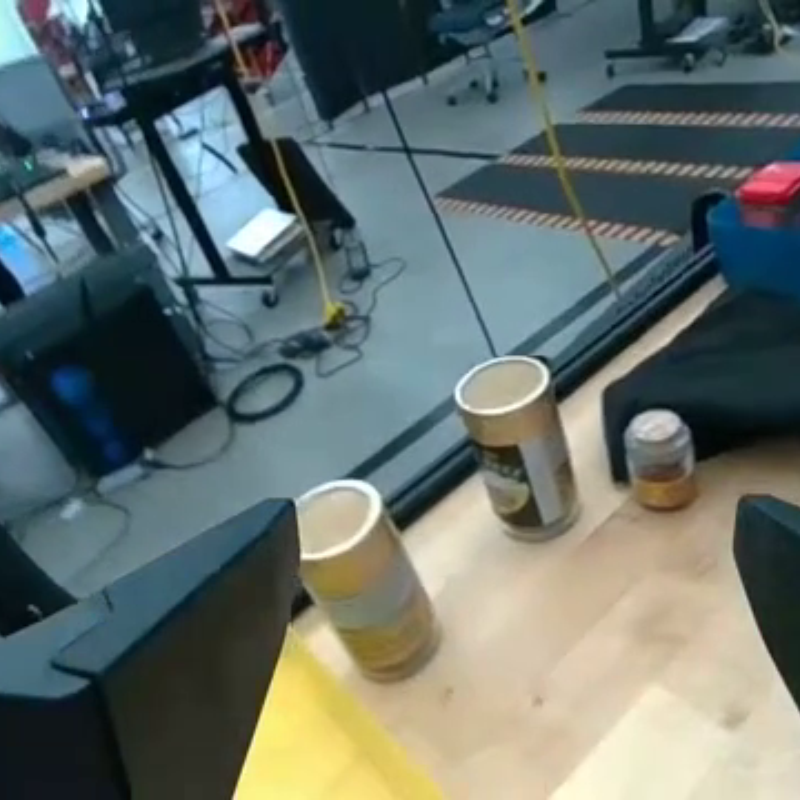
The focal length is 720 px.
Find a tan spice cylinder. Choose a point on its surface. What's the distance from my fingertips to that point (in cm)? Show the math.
Where the fingertips would meet: at (506, 533), depth: about 11.0 cm
Tan spice cylinder: at (367, 590), depth: about 38.2 cm
Ahead = object depth - fingertip depth = 38.2 - 11.0 = 27.2 cm
Right of the fingertips: about -4.8 cm
Down from the fingertips: about 7.8 cm
Total distance = sqrt(ahead^2 + right^2 + down^2) = sqrt(27.2^2 + (-4.8)^2 + 7.8^2) = 28.7 cm
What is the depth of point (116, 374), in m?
2.32
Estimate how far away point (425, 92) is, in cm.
555.1
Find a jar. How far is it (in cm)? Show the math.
Location: (658, 432)
Opposite edges: (655, 409), (665, 509)
Size in pixels = sqrt((665 - 655)^2 + (509 - 409)^2) = 100 px
True size: about 6.5 cm
Depth = focal length * true size / size in pixels = 720 * 6.5 / 100 = 46.8 cm
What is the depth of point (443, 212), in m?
3.45
